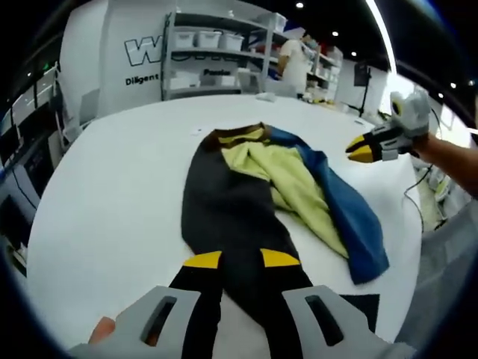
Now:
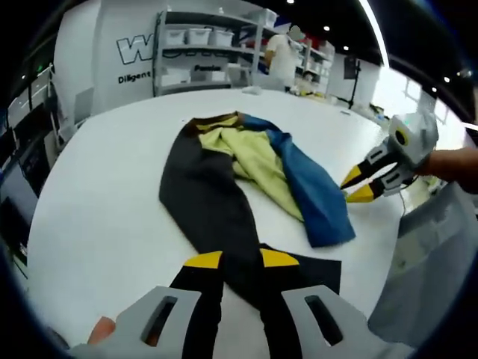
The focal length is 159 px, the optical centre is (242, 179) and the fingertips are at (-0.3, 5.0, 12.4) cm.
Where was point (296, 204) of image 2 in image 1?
[340, 240]
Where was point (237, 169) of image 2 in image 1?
[276, 199]
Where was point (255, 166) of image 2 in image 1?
[295, 195]
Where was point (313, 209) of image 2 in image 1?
[359, 246]
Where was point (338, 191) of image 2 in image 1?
[377, 222]
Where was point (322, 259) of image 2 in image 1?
[363, 294]
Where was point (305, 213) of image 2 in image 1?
[350, 250]
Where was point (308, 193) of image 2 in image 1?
[353, 228]
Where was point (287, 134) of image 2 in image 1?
[321, 154]
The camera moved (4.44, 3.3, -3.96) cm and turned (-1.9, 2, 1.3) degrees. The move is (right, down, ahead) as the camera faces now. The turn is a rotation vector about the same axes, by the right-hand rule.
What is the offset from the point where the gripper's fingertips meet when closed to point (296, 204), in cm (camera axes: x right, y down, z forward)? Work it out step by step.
Same point in image 1: (340, 240)
Lens distortion: too large to triangulate
Estimated depth ≈ 21.0 cm
Right of the camera ≈ 7.4 cm
Down from the camera ≈ 3.5 cm
Offset = (right, down, depth) - fingertips = (7.4, 3.5, 21.0) - (-0.3, 5.0, 12.4) = (7.7, -1.5, 8.6) cm
If I closed now, would that point be between the fingertips? no
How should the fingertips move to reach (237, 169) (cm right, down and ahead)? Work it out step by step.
Same point in image 1: (276, 199)
Lens distortion: small
With the camera's turn undone = (276, 199) rotated by (1.9, -2, -1.3) degrees = (271, 193)
Parallax in x = 271 - 237 = 34 px
Pixels from centre = 271 - 242 = 29 px
Depth = (focal length · move right - pixels from centre · move ahead) / parallax = (159 · 4.44 - 29 · (-3.96)) / 34 = (705.96 - (-114.84)) / 34 = 820.8 / 34 = 24.1 cm
Right of the camera = (x - centre x) · depth / focal length = (237 - 242) · 24.1 / 159 = -0.8 cm
Down from the camera = (y - centre y) · depth / focal length = (169 - 179) · 24.1 / 159 = -1.5 cm
Offset = (right, down, depth) - fingertips = (-0.8, -1.5, 24.1) - (-0.3, 5.0, 12.4) = (-0.5, -6.5, 11.7) cm
If I closed now, would that point be between the fingertips? no
